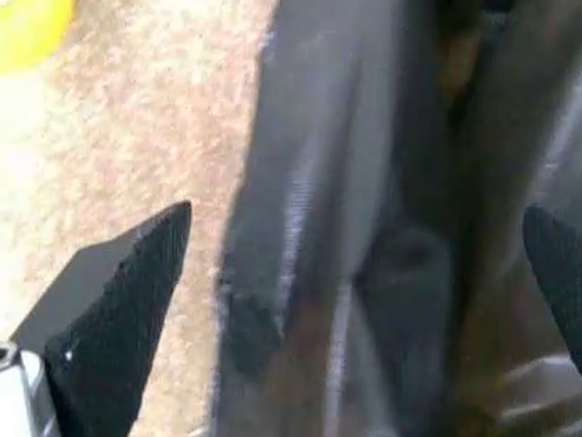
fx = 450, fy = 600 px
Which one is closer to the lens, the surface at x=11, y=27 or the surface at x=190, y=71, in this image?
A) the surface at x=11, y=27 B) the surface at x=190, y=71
A
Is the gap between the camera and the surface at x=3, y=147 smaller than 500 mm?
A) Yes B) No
A
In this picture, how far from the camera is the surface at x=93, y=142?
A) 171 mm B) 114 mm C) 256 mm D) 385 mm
D
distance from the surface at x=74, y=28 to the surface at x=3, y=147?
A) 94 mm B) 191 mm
A
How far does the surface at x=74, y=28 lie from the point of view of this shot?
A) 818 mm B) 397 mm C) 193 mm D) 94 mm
B
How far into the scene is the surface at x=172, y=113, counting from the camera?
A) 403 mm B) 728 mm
A
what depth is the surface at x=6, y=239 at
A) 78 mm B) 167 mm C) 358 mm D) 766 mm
C
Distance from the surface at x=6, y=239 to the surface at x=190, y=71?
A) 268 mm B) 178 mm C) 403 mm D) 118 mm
B
